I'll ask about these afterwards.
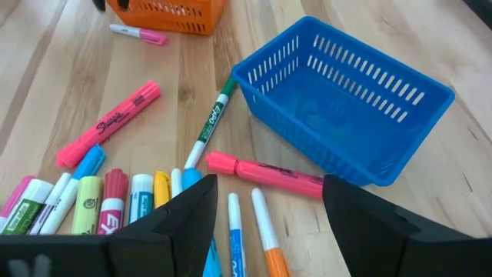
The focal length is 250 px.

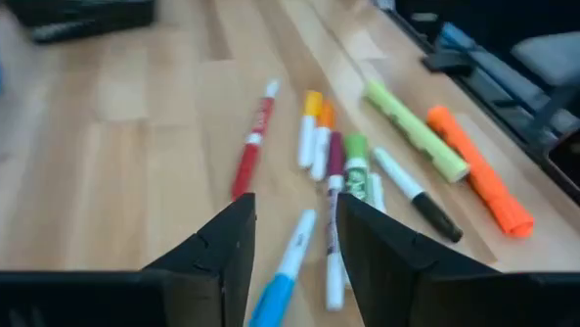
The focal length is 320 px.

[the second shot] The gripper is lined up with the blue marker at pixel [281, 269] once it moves 0.1 inches left and 2.7 inches down.
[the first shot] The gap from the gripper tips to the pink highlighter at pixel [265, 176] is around 4.3 inches.
